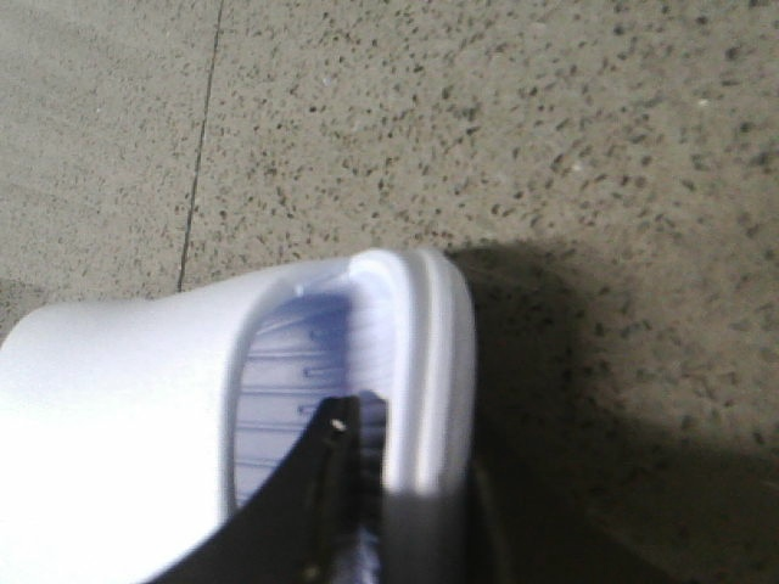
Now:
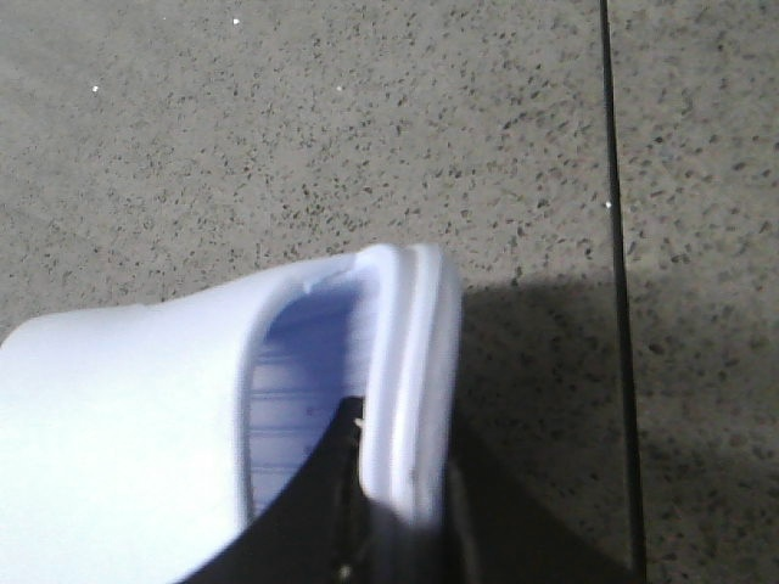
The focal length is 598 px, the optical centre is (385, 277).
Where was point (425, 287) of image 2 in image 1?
moved
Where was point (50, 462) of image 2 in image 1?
out of view
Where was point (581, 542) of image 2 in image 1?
on the gripper
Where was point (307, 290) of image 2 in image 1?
moved
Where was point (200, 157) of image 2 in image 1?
out of view
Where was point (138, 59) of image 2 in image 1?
out of view
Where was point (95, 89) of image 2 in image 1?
out of view
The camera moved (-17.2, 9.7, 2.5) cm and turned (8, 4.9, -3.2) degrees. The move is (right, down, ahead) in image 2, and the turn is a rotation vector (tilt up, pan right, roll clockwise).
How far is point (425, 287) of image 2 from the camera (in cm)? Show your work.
In image 1: it moved, so can't triangulate
Depth ≈ 10.2 cm
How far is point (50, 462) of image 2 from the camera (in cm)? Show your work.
In image 1: out of view, so can't triangulate
Depth ≈ 12.4 cm
